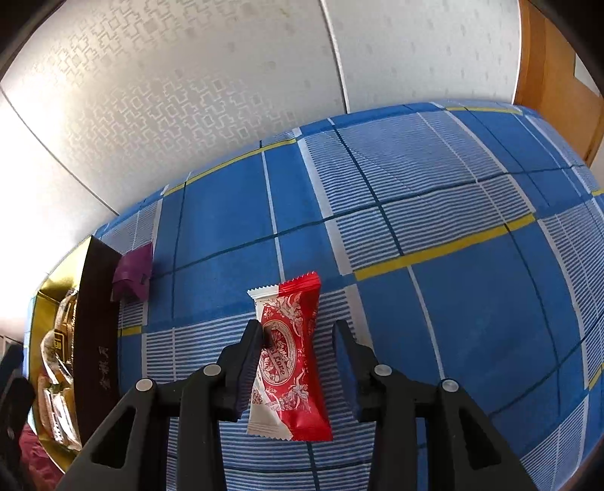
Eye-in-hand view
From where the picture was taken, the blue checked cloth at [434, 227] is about 14 centimeters away.
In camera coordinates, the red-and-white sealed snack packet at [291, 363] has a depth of 11 centimeters.
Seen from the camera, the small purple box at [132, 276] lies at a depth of 16 centimeters.
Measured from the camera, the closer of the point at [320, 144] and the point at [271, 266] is the point at [271, 266].
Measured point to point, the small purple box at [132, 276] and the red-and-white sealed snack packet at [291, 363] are 15 centimeters apart.
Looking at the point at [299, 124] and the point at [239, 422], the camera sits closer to the point at [239, 422].
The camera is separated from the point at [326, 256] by 15 centimeters.
